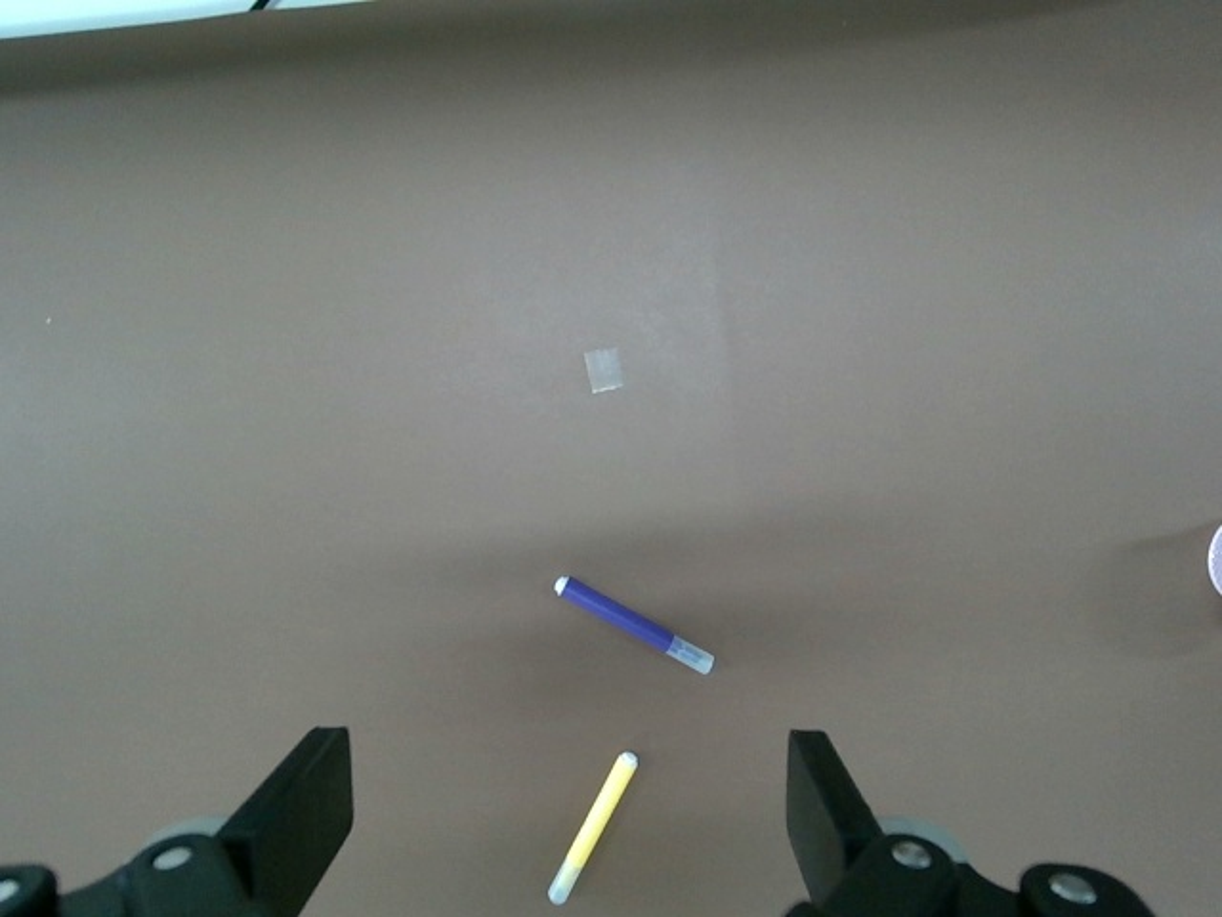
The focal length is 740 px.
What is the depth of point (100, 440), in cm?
56.2
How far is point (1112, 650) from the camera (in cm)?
55.7
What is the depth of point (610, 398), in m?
0.550
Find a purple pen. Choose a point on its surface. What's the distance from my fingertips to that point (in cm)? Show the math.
Where the fingertips would meet: at (570, 746), depth: about 16.4 cm
Purple pen: at (575, 591), depth: about 56.1 cm
Forward = object depth - fingertip depth = 56.1 - 16.4 = 39.7 cm
Right of the fingertips: about -2.1 cm
Down from the fingertips: about 3.2 cm
Total distance = sqrt(forward^2 + right^2 + down^2) = sqrt(39.7^2 + (-2.1)^2 + 3.2^2) = 39.9 cm
